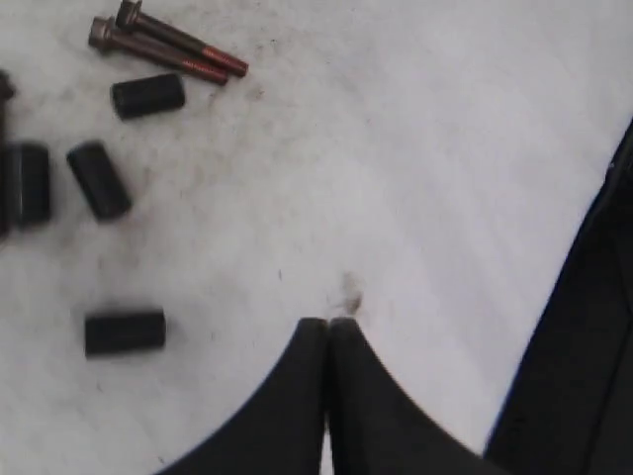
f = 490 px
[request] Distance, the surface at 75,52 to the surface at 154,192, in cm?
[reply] roughly 8.5cm
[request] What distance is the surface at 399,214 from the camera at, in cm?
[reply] roughly 31.7cm
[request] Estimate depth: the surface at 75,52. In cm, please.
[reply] roughly 26.0cm
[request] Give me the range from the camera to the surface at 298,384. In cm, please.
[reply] roughly 8.4cm
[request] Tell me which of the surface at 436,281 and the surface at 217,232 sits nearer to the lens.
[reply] the surface at 217,232
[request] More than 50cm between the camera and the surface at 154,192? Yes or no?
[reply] no
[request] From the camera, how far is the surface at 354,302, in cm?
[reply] roughly 28.7cm
